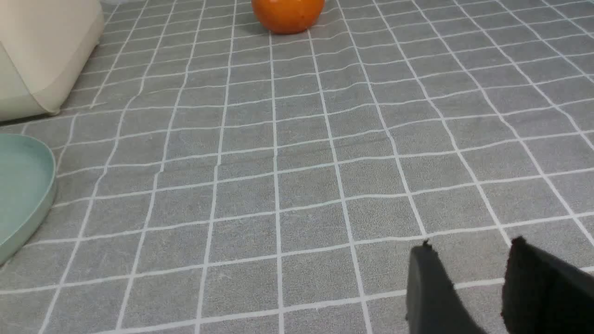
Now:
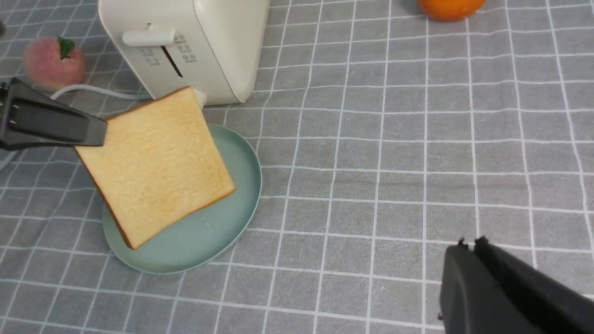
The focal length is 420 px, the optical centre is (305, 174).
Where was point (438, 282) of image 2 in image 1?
[298, 253]
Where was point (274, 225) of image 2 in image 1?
[68, 233]
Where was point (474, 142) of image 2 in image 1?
[327, 114]
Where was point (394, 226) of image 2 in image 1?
[238, 203]
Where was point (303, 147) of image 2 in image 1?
[123, 146]
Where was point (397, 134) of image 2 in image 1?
[242, 120]
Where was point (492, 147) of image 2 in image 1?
[346, 115]
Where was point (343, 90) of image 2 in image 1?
[178, 91]
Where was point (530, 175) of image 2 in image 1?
[389, 129]
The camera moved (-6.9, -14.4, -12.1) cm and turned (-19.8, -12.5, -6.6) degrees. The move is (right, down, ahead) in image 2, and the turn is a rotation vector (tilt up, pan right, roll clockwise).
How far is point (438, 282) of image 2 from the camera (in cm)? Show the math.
Match in image 1: (298, 253)
Lens distortion: small
Without the rotation = (298, 253) rotated by (19.8, 12.5, 6.6) degrees = (391, 110)
Parallax in y = 110 − 282 = -172 px
Pixels from centre = 110 − 174 = -64 px
Depth = (focal length × move down − pixels from centre × move ahead) / parallax = (420 × (-14.4) − (-64) × (-12.1)) / (-172) = (-6048 − 774.4) / (-172) = -6822.4 / (-172) = 39.7 cm
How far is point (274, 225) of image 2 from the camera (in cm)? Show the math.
Match in image 1: (68, 233)
Lens distortion: small
Without the rotation = (68, 233) rotated by (19.8, 12.5, 6.6) degrees = (177, 66)
Parallax in y = 66 − 225 = -159 px
Pixels from centre = 66 − 174 = -108 px
Depth = (focal length × move down − pixels from centre × move ahead) / parallax = (420 × (-14.4) − (-108) × (-12.1)) / (-159) = (-6048 − 1306.8) / (-159) = -7354.8 / (-159) = 46.3 cm
